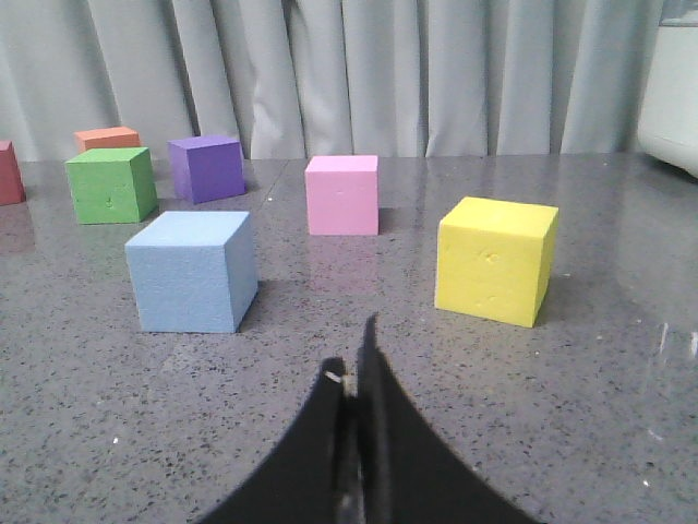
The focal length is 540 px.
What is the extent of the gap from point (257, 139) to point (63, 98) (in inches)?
10.72

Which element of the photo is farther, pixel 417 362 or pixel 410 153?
pixel 410 153

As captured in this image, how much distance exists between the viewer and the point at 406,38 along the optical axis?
69.8 cm

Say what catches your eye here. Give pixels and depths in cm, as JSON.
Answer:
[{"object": "yellow cube", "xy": [497, 258], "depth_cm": 32.0}]

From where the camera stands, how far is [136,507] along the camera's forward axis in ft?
0.694

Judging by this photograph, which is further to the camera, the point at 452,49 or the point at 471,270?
the point at 452,49

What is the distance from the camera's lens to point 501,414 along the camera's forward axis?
25.5cm

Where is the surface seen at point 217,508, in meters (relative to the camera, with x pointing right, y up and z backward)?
(-0.015, -0.031, -0.065)

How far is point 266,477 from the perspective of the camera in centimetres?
7.1

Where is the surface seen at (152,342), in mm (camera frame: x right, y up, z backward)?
(-116, -56, -324)

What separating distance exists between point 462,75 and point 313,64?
20.1 cm

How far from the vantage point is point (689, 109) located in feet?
1.854

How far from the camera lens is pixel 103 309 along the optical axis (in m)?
0.364

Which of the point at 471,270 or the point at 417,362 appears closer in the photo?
the point at 417,362

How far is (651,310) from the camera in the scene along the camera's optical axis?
1.121 ft

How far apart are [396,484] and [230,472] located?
17.9 cm

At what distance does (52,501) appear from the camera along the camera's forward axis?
0.215 meters

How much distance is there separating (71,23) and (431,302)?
648mm
